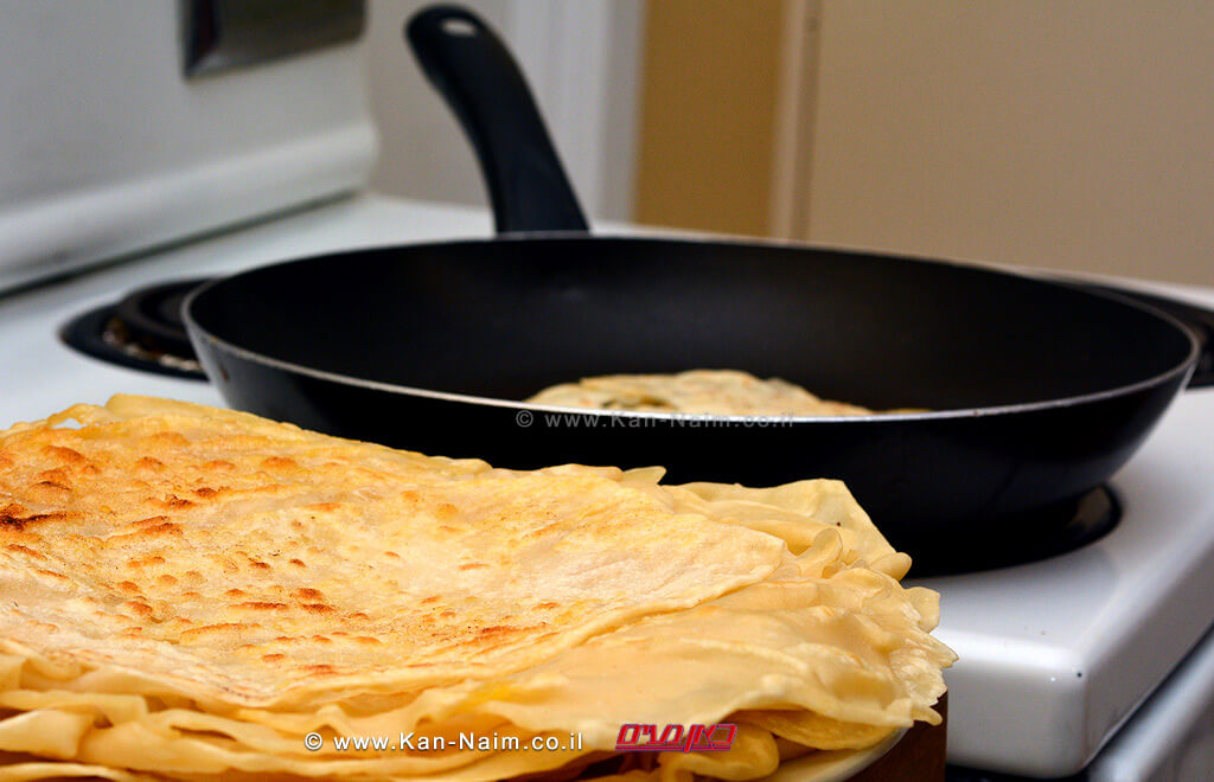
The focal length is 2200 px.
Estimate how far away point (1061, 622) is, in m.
0.51
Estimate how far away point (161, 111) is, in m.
0.82
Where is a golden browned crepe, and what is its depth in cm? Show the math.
Location: (695, 396)
Edges: (535, 396), (869, 410)
Apparent size = √((869 − 535)² + (410 − 396)²) = 334 px
Actual size ≈ 10.0 cm
Distance = focal length × actual size ÷ apparent size = 2200 × 10.0 ÷ 334 = 65.9 cm
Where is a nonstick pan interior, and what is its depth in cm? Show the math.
Location: (689, 318)
Edges: (200, 303), (1192, 347)
Apparent size = √((1192 − 200)² + (347 − 303)²) = 993 px
Actual size ≈ 31.3 cm
Distance = focal length × actual size ÷ apparent size = 2200 × 31.3 ÷ 993 = 69.3 cm
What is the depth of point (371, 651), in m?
0.39
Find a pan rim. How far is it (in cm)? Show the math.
Location: (721, 420)
Edges: (183, 318), (1195, 354)
Apparent size = √((1195 − 183)² + (354 − 318)²) = 1013 px
Actual size ≈ 23.8 cm
Distance = focal length × actual size ÷ apparent size = 2200 × 23.8 ÷ 1013 = 51.7 cm
